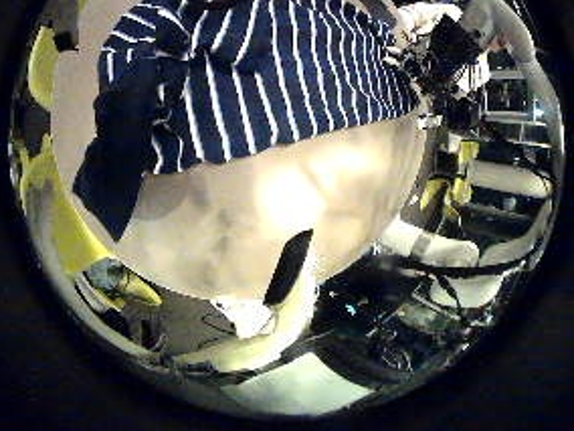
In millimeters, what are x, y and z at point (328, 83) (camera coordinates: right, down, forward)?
(57, -162, 141)

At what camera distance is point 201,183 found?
6.37 inches

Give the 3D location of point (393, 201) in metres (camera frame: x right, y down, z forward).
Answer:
(0.253, -0.012, 0.334)

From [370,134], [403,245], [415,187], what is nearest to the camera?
[370,134]

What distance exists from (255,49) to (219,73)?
0.150 ft

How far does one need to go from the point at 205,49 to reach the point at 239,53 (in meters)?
0.034

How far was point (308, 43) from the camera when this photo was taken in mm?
103

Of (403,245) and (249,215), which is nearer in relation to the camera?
(249,215)

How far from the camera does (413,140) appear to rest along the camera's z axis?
290mm

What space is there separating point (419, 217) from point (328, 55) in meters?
3.239

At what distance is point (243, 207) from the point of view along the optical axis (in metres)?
0.195

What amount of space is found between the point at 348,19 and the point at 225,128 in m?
0.273

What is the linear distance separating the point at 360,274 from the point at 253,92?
59.7 centimetres

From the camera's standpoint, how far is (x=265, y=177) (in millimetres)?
186

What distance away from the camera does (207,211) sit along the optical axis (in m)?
0.180

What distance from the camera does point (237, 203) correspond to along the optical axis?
0.189m

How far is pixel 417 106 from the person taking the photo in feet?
0.730

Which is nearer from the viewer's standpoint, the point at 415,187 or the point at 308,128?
the point at 308,128

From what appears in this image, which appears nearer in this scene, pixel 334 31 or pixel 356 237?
pixel 334 31

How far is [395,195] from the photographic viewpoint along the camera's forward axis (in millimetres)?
328

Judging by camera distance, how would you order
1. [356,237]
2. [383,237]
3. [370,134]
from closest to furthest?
[370,134] < [356,237] < [383,237]

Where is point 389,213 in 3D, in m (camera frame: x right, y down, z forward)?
(0.244, 0.015, 0.345)

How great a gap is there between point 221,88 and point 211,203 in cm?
13.1
